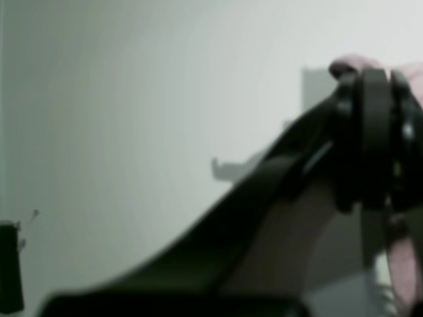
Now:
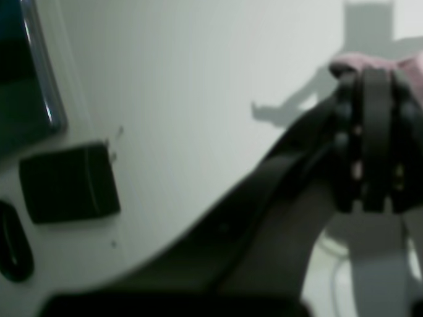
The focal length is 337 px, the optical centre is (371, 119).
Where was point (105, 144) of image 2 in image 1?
[16, 227]
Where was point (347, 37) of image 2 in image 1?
hidden
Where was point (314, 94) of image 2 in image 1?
hidden
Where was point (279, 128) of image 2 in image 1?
hidden
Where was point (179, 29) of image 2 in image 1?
[132, 106]
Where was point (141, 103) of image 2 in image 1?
[70, 181]
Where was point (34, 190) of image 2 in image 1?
out of view
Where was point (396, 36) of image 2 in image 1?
hidden
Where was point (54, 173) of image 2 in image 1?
out of view
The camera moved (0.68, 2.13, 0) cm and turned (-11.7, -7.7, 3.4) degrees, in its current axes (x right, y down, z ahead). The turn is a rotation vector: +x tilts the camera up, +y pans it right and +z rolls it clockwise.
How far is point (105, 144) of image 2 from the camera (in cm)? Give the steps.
Match in image 1: (16, 227)
Lens distortion: too large to triangulate
Depth by eye: about 35.2 cm
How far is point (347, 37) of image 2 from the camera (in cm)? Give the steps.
Match in image 1: hidden, so can't triangulate
Depth by eye: about 25.7 cm
